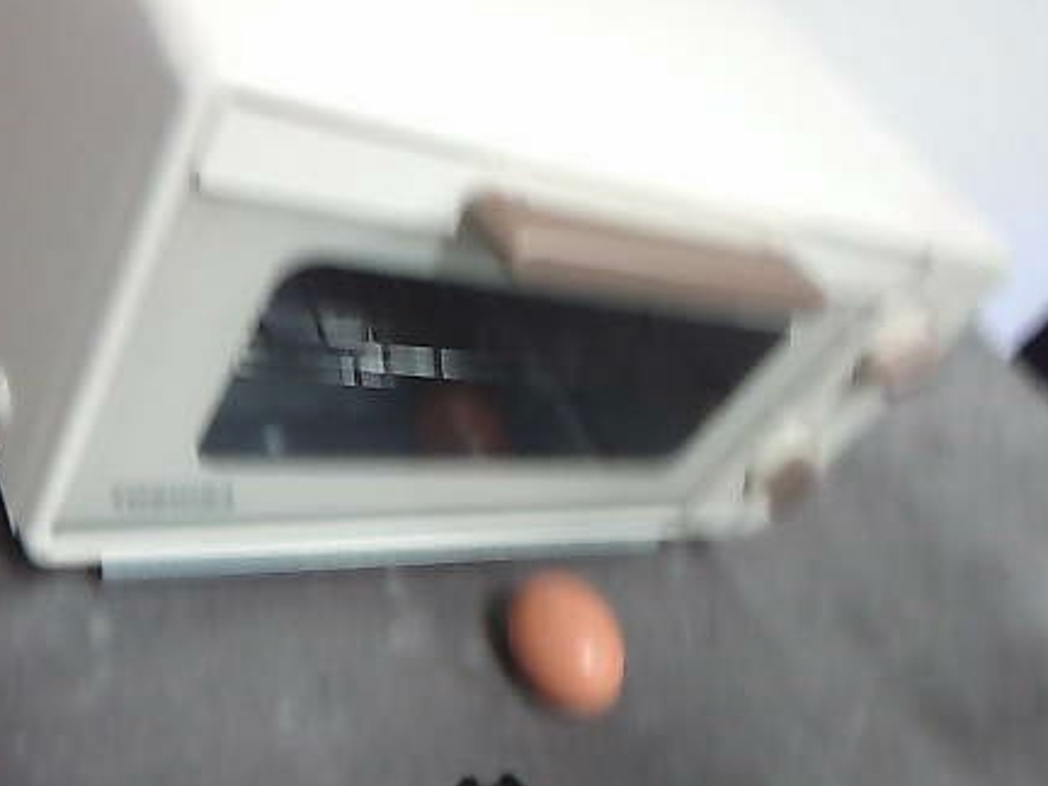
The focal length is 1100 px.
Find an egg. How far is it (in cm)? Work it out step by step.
Pixel: (561, 627)
Endpoints: (566, 573), (566, 712)
Span in pixels = 712 - 573 = 139 px
True span: about 5.9 cm
Distance = focal length * true span / span in pixels = 1100 * 5.9 / 139 = 46.7 cm
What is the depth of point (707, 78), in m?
0.41
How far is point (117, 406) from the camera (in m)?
0.31
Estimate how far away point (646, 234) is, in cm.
32.4
